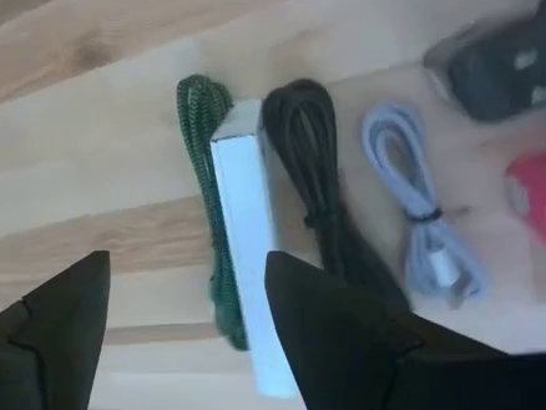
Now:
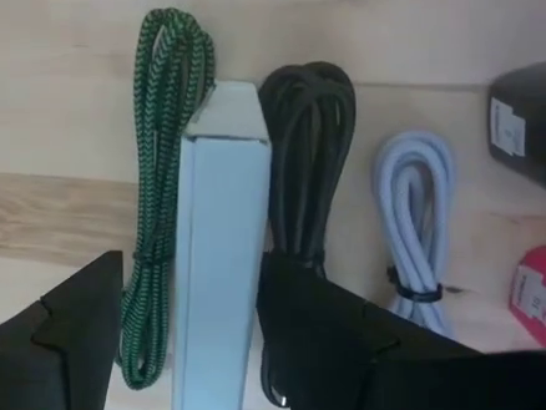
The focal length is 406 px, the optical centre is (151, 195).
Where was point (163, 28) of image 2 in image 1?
[190, 89]
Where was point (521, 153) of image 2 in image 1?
[455, 102]
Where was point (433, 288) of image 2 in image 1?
[431, 212]
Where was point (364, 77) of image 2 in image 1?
[335, 78]
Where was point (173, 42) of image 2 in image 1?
[199, 97]
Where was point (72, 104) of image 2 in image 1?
[144, 152]
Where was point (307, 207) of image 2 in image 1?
[320, 177]
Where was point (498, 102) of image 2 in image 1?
[428, 69]
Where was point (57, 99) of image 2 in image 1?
[134, 152]
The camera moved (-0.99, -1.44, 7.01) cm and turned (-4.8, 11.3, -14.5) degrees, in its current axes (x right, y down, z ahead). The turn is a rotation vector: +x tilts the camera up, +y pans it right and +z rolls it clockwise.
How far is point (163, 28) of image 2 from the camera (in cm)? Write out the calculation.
Match in image 1: (190, 89)
Lens distortion: small
With the camera's turn undone = (190, 89) rotated by (4.8, -11.3, 14.5) degrees = (141, 56)
Shift in y = 56 − 28 = 28 px
Pixels from centre = 56 − 195 = -139 px
Depth = (focal length × move down − pixels from centre × move ahead) / shift = (406 × (-1.44) − (-139) × 7.01) / 28 = (-584.64 − (-974.39)) / 28 = 389.75 / 28 = 13.9 cm
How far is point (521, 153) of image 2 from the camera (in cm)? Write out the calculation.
Match in image 1: (455, 102)
Lens distortion: small
With the camera's turn undone = (455, 102) rotated by (4.8, -11.3, 14.5) degrees = (364, 141)
Shift in x = 364 − 521 = -157 px
Pixels from centre = 364 − 151 = 213 px
Depth = (focal length × move right − pixels from centre × move ahead) / shift = (406 × (-0.99) − 213 × 7.01) / (-157) = (-401.94 − 1493.13) / (-157) = -1895.07 / (-157) = 12.1 cm
